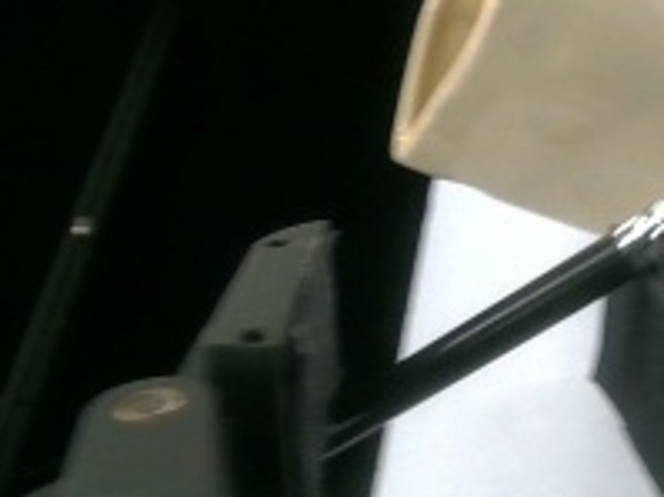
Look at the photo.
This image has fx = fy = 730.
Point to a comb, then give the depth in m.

Not in the image

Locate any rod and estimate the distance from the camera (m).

(532, 308), 0.089 meters

